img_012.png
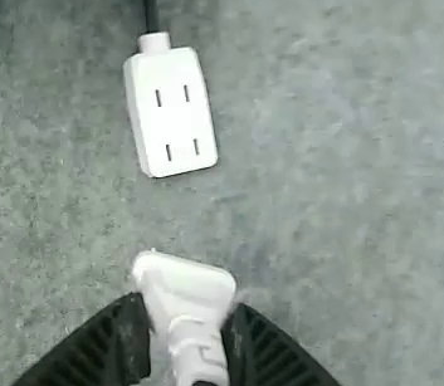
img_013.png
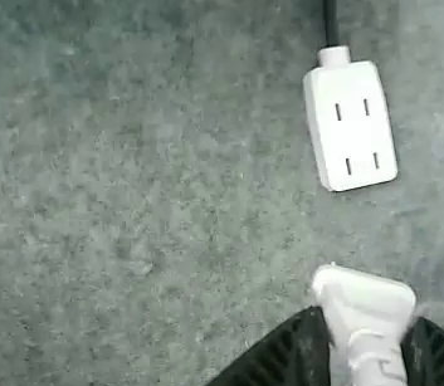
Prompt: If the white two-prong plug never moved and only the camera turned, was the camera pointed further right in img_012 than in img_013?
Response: yes

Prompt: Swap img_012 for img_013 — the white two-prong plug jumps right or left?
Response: right

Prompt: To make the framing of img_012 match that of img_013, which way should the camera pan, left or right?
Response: left

